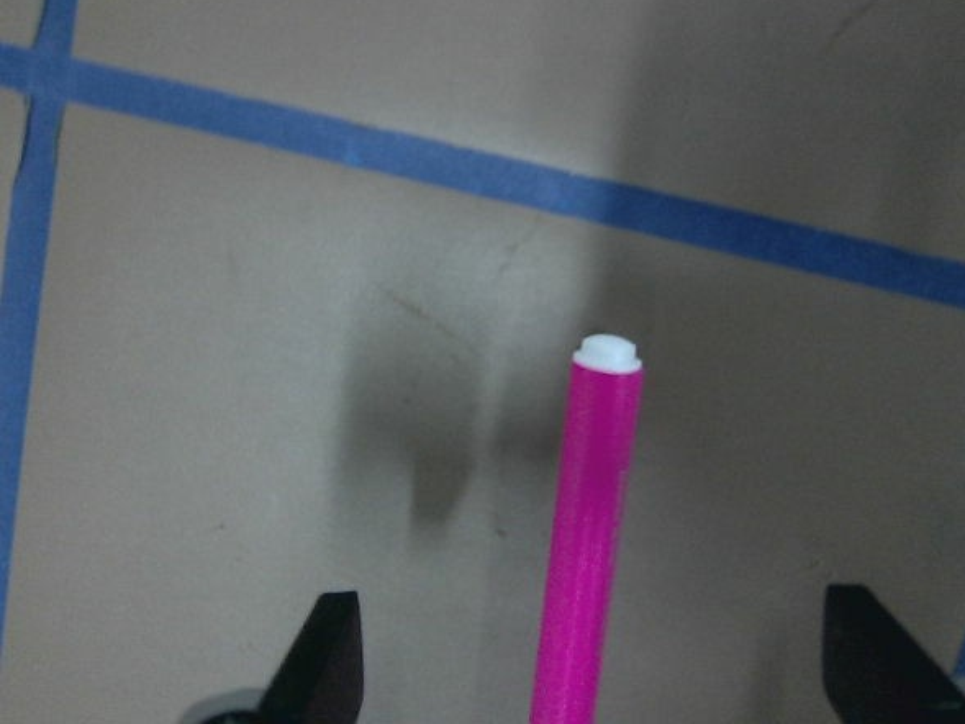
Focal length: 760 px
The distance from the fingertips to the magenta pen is 5.1 cm.
